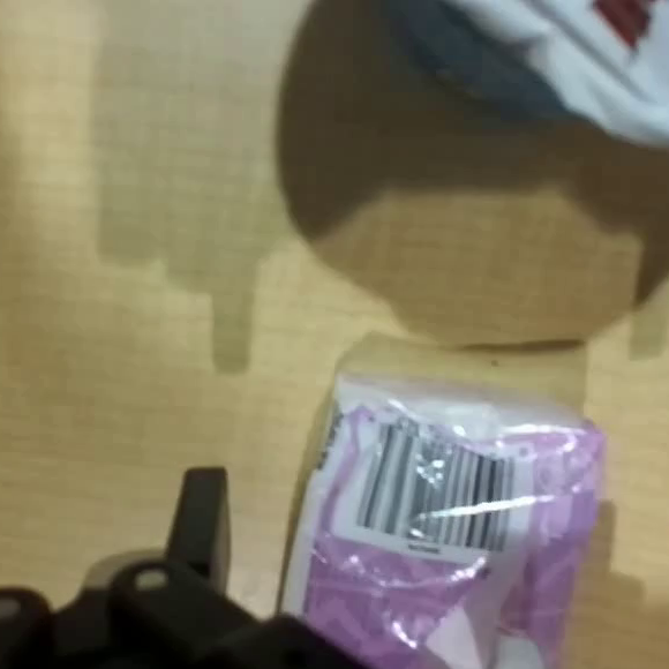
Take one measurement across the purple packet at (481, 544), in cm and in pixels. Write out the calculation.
True size ≈ 6.1 cm
Opposite edges: (304, 497), (578, 571)
Size in pixels = sqrt((578 - 304)^2 + (571 - 497)^2) = 284 px
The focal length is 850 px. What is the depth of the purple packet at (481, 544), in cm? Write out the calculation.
Depth = focal length * true size / size in pixels = 850 * 6.1 / 284 = 18.3 cm
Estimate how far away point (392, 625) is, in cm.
18.7
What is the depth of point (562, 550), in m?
0.181
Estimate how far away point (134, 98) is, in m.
0.178
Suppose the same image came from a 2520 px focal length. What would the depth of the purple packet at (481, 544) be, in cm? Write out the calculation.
Depth = focal length * true size / size in pixels = 2520 * 6.1 / 284 = 54.1 cm
